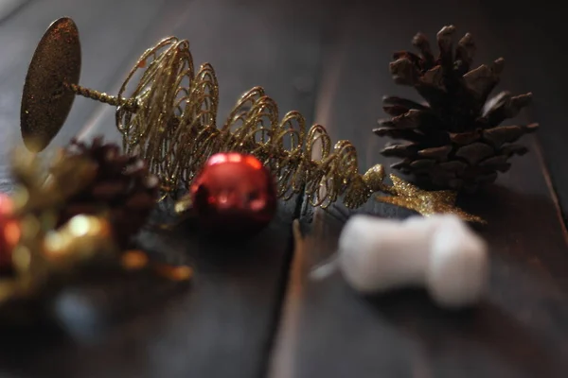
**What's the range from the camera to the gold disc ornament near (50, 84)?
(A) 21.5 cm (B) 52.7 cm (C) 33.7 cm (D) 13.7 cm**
C

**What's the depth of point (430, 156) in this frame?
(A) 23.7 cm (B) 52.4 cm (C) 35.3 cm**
C

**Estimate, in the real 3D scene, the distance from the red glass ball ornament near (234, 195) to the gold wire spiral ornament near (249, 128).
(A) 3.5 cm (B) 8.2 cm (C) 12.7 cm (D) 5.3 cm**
A

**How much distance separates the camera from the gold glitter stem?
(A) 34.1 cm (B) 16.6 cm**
A

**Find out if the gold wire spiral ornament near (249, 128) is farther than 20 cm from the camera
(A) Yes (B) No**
A

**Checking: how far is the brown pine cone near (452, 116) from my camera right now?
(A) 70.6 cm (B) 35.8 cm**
B

